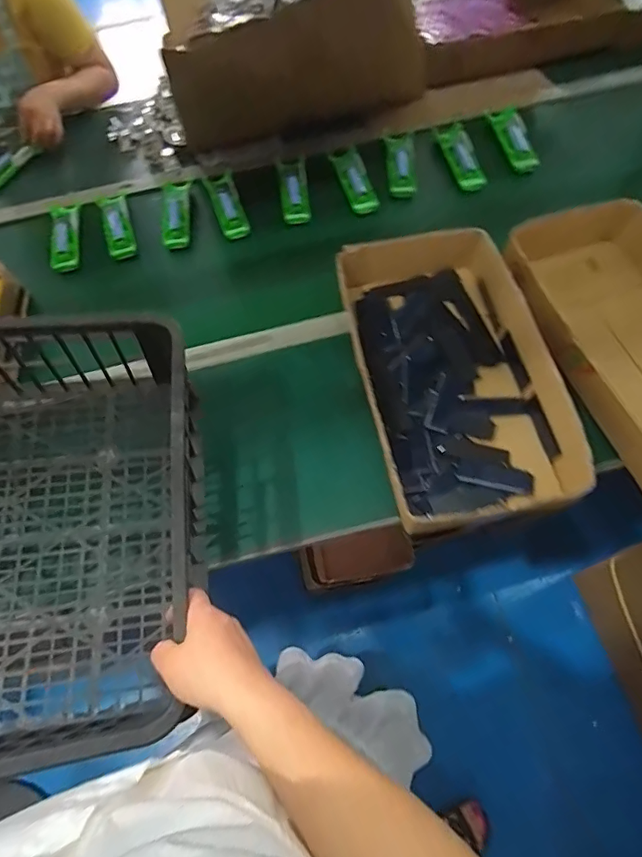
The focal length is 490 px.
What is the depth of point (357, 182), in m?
0.871
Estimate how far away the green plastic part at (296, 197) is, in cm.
87.8
